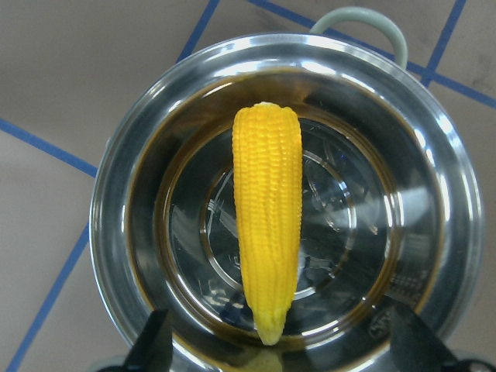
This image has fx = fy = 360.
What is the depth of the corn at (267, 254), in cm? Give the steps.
Actual span ≈ 18.0 cm
Opposite edges: (267, 103), (267, 344)
Span in pixels = 344 - 103 = 241 px
Distance from the camera = focal length * actual span / span in pixels = 360 * 18.0 / 241 = 26.9 cm
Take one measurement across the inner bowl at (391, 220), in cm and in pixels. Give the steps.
Actual span ≈ 23.9 cm
Opposite edges: (92, 202), (480, 202)
Span in pixels = 480 - 92 = 388 px
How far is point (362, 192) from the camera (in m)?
0.294
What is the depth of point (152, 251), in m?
0.267
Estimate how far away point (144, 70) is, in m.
0.374
